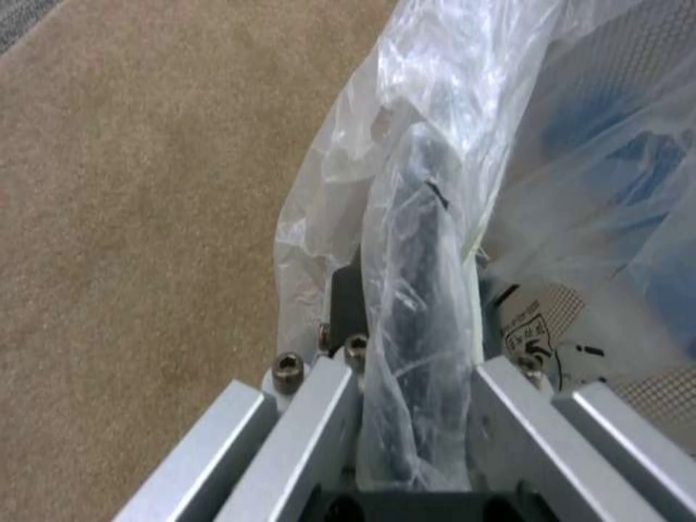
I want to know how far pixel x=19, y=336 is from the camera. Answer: 31.5 cm
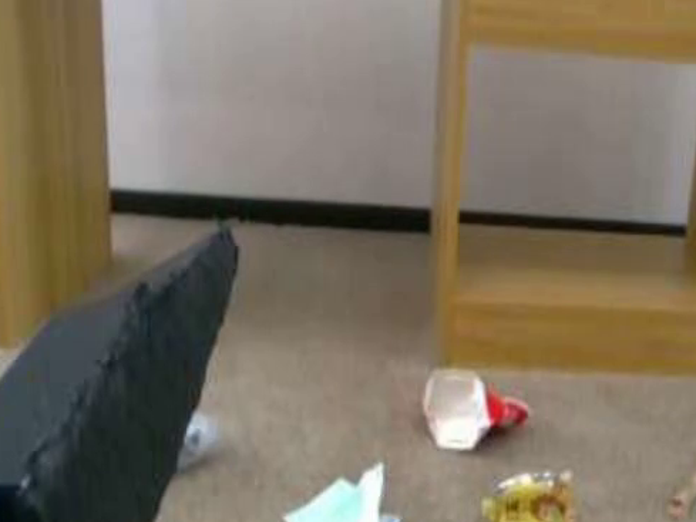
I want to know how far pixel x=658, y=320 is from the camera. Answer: 104.6 cm
